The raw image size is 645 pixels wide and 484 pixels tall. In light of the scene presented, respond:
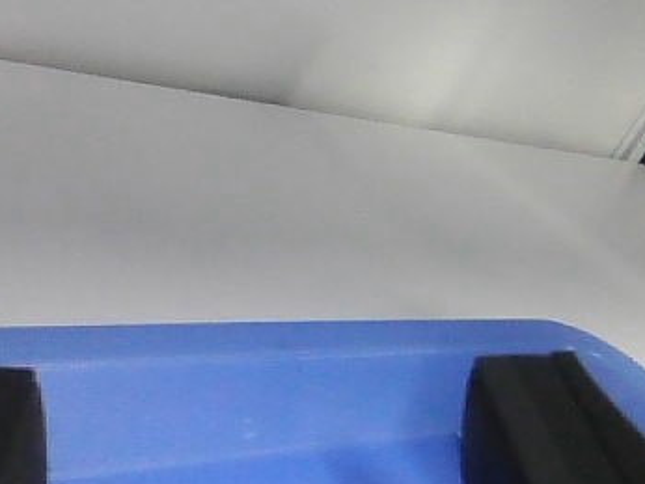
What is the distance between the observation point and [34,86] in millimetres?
385

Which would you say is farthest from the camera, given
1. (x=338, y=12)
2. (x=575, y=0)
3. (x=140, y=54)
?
(x=575, y=0)

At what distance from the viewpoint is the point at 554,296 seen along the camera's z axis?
434mm

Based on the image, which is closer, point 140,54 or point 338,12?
point 140,54

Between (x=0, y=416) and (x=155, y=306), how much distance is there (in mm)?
209

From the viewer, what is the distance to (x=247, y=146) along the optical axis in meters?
0.424

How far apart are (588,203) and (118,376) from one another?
1.268ft

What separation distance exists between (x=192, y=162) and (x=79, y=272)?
0.343 feet

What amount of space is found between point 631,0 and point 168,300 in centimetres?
38.2

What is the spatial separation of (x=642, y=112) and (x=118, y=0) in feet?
1.262

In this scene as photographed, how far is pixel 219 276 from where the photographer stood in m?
0.331

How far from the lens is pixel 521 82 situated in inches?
22.09

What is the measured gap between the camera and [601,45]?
1.876ft

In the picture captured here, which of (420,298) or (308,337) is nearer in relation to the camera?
(308,337)

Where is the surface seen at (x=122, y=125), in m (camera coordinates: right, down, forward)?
(-0.087, -0.050, 0.389)

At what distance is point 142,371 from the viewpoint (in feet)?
0.756

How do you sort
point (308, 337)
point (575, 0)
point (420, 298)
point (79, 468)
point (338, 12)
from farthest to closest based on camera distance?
1. point (575, 0)
2. point (338, 12)
3. point (420, 298)
4. point (308, 337)
5. point (79, 468)

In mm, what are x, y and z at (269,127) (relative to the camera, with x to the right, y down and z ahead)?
(-26, -56, 449)

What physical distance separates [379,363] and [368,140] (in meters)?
0.225

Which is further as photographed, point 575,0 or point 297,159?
point 575,0

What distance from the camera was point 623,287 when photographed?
0.475 m

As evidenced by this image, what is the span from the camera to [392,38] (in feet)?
1.608

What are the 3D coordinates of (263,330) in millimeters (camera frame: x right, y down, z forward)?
(-17, 25, 260)
